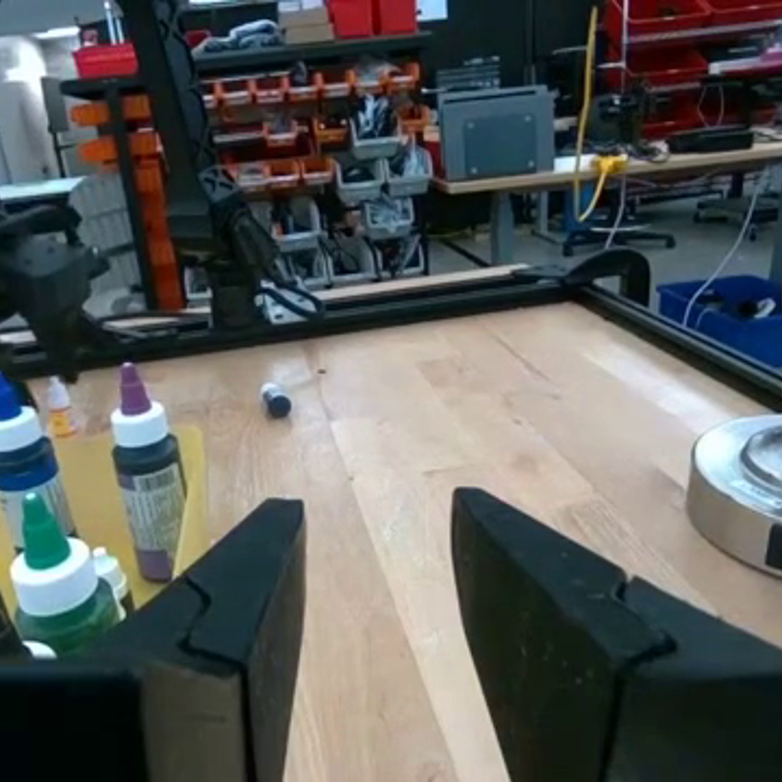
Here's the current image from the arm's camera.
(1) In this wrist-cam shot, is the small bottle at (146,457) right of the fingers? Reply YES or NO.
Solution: NO
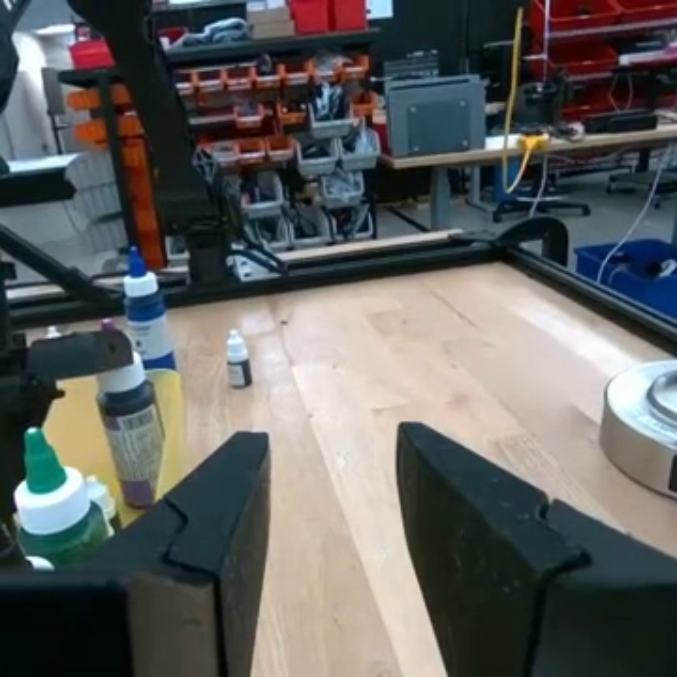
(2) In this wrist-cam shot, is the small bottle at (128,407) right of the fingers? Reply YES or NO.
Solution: NO
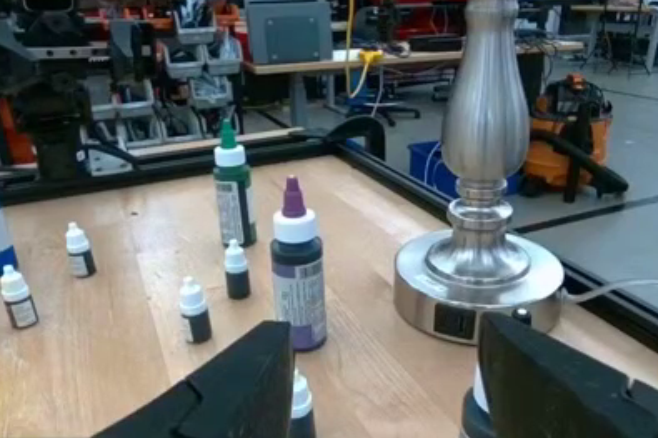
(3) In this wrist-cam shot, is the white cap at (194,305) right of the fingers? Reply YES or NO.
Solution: NO
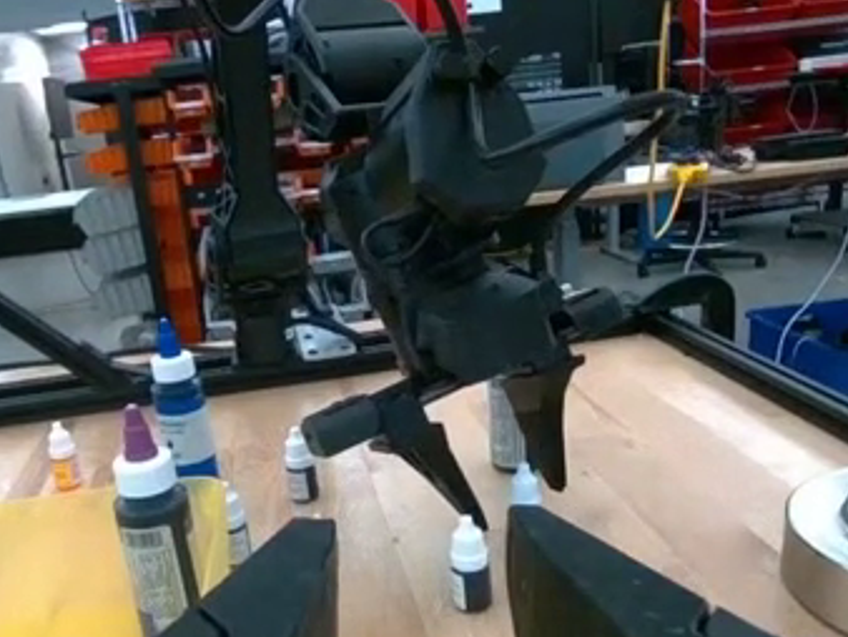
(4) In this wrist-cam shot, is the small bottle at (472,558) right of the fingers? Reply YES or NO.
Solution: YES
